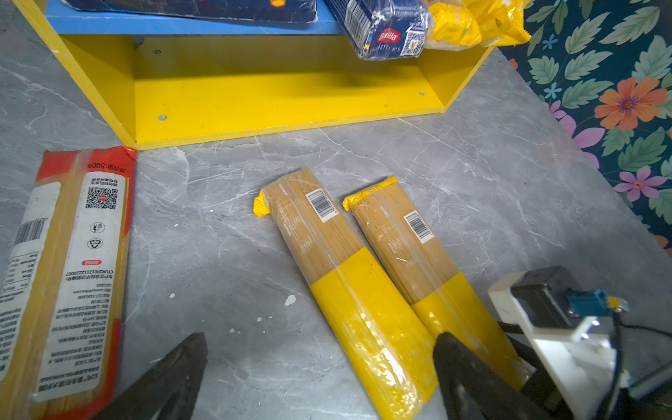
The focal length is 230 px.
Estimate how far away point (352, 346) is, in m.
0.216
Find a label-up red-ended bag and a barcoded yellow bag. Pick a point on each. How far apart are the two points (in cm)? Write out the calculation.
Label-up red-ended bag: pixel (68, 277), depth ≈ 20.5 cm
Barcoded yellow bag: pixel (349, 283), depth ≈ 23.2 cm
Difference across the image ≈ 24.9 cm
Depth difference = 23.2 − 20.5 = 2.7 cm
Distance = √(difference across the image² + depth difference²) = √(24.9² + 2.7²) = 25.0 cm
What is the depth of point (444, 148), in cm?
40.4
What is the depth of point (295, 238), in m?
0.253
